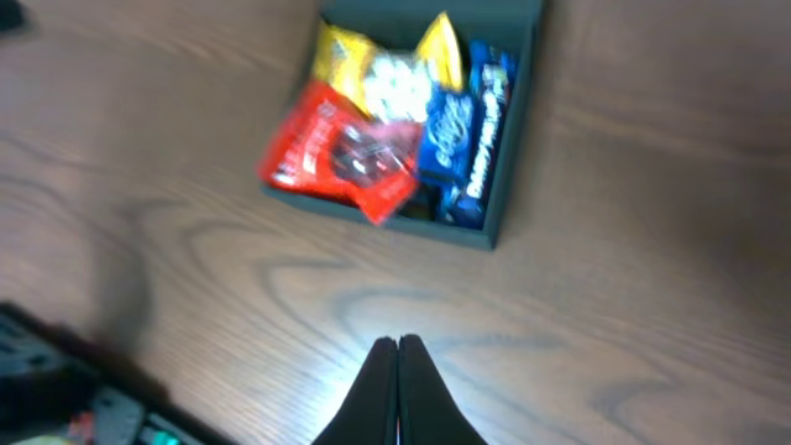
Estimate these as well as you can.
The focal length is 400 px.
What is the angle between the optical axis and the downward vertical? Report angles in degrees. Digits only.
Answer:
20
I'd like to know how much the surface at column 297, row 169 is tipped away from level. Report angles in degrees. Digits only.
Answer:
16
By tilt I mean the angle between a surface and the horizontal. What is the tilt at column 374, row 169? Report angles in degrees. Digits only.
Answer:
16
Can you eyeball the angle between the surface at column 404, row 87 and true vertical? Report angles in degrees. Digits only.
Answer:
72
